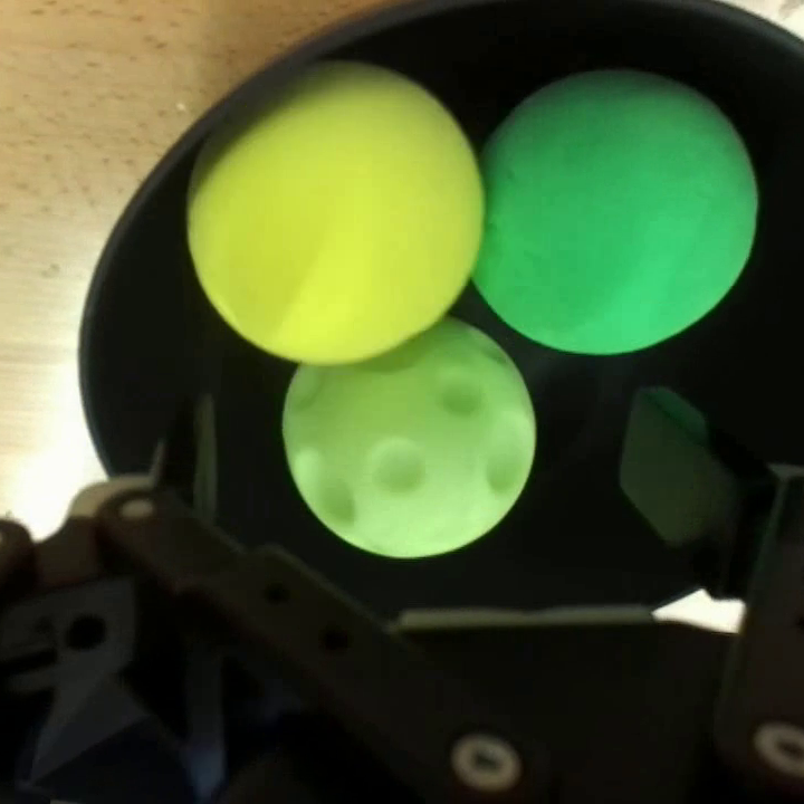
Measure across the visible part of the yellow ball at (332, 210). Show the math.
True span: about 6.1 cm
Endpoints: (260, 106), (417, 333)
Span in pixels = sqrt((417 - 260)^2 + (333 - 106)^2) = 276 px
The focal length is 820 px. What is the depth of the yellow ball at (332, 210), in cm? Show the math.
Depth = focal length * true span / span in pixels = 820 * 6.1 / 276 = 18.1 cm
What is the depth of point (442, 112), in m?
0.176
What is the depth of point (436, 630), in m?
0.092
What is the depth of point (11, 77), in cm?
20.5
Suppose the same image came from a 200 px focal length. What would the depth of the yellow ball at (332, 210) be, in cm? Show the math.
Depth = focal length * true span / span in pixels = 200 * 6.1 / 276 = 4.4 cm
